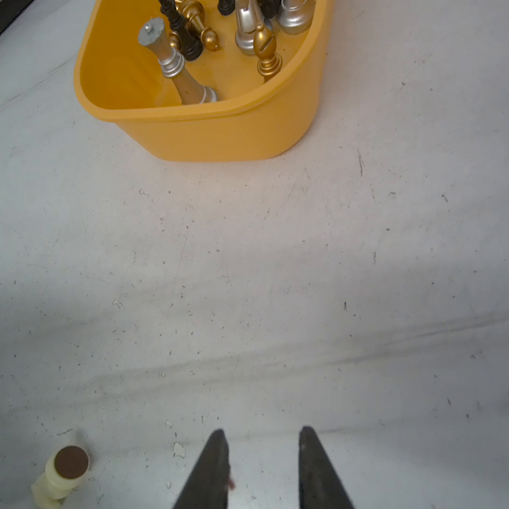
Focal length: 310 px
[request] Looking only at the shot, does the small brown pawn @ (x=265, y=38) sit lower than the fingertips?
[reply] no
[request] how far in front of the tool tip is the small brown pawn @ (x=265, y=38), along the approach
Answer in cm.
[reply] 15.2 cm
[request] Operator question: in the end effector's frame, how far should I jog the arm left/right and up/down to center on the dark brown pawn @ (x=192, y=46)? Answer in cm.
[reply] 6.0 cm to the left / 13.0 cm up
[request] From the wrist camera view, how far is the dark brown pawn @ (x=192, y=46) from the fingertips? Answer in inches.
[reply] 11.2 in
